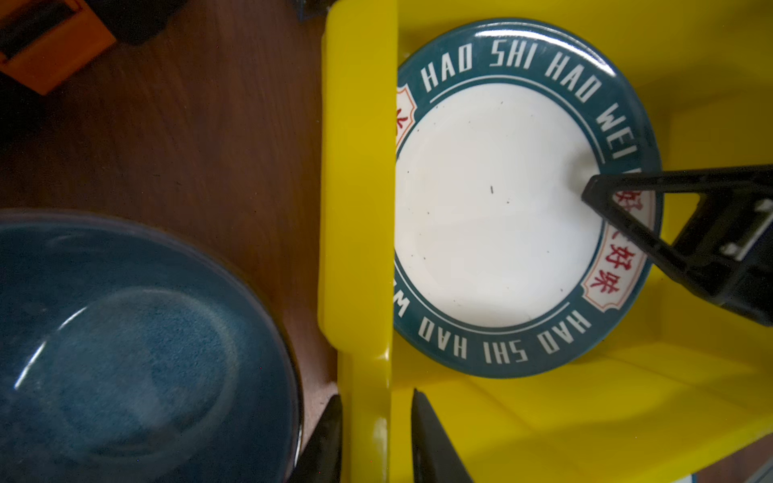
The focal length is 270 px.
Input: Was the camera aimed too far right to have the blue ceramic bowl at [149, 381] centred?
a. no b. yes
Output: b
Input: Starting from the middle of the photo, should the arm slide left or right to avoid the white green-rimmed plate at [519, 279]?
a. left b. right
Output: a
